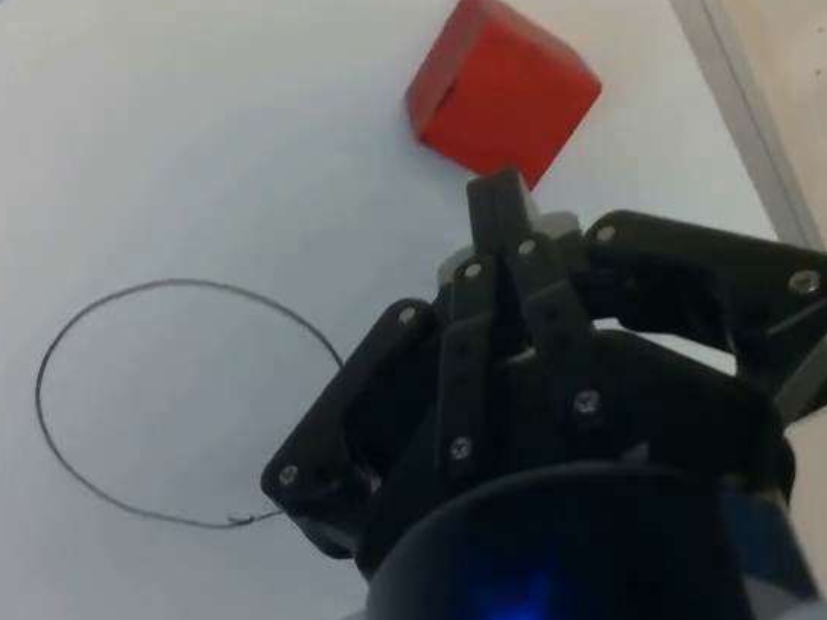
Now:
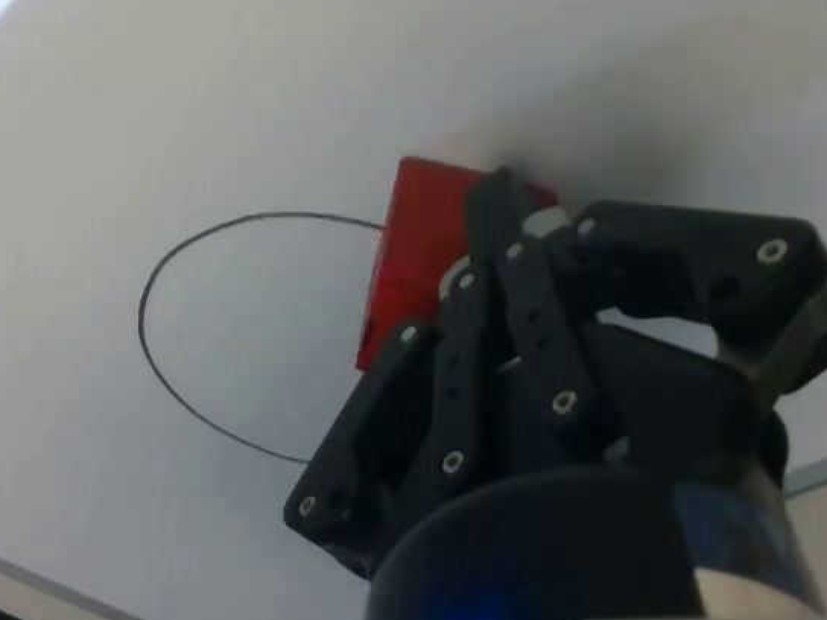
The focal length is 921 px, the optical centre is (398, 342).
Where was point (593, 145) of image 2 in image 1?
[421, 257]
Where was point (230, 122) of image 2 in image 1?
[171, 210]
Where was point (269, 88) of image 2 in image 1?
[207, 190]
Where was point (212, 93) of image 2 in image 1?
[163, 187]
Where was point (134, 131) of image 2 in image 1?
[93, 208]
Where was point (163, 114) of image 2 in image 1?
[120, 198]
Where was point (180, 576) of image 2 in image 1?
out of view
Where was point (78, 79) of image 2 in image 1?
[62, 164]
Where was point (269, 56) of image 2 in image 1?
[213, 168]
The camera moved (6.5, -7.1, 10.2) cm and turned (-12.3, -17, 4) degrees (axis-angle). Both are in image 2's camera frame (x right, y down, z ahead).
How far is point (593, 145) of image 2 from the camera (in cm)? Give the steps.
Same point in image 1: (421, 257)
Lens distortion: small
With the camera's turn undone = (421, 257) rotated by (12.3, 17, -4) degrees = (699, 27)
Shift in y = 27 - 145 = -118 px
Pixels from centre = 27 - 342 = -315 px
Depth = (focal length · move down - pixels from centre · move ahead) / shift = (921 · (-7.1) - (-315) · 10.2) / (-118) = (-6539.1 - (-3213)) / (-118) = -3326.1 / (-118) = 28.2 cm
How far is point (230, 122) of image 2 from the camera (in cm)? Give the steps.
Same point in image 1: (171, 210)
Lens distortion: small
With the camera's turn undone = (171, 210) rotated by (12.3, 17, -4) degrees = (429, 12)
Shift in x = 429 - 230 = 199 px
Pixels from centre = 429 - 398 = 31 px
Depth = (focal length · move right - pixels from centre · move ahead) / shift = (921 · 6.5 - 31 · 10.2) / 199 = (5986.5 - 316.2) / 199 = 5670.3 / 199 = 28.5 cm
